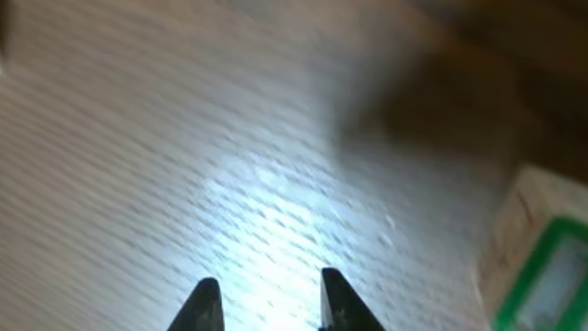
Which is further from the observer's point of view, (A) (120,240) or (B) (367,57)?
(A) (120,240)

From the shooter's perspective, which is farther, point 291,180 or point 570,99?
point 291,180

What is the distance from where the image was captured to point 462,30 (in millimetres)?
116

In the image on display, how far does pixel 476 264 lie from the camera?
130 millimetres

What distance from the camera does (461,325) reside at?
136 mm

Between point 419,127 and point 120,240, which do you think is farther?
point 120,240

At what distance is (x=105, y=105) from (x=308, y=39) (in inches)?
2.54

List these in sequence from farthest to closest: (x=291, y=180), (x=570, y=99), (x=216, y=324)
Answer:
1. (x=291, y=180)
2. (x=570, y=99)
3. (x=216, y=324)

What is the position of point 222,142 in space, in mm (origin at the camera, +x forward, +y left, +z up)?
(139, 20, 7)

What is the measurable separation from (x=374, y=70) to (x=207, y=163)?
2.10 inches

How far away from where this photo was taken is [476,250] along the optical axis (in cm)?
13.0

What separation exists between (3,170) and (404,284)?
132 mm

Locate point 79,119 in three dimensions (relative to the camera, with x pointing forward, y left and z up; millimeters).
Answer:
(148, 66, 14)

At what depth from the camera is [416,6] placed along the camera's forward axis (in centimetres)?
11.7

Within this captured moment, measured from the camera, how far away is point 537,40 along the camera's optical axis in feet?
0.37

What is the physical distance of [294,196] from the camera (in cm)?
13.8

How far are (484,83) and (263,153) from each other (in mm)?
57

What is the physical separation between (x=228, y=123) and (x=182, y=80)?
0.02 m

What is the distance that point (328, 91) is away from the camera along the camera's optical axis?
12.8 centimetres

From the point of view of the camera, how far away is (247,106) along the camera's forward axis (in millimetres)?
134

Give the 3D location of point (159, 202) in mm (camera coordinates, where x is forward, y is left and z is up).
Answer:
(149, 41, -11)

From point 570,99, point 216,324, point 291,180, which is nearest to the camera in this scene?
point 216,324

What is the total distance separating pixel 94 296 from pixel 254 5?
0.358 feet
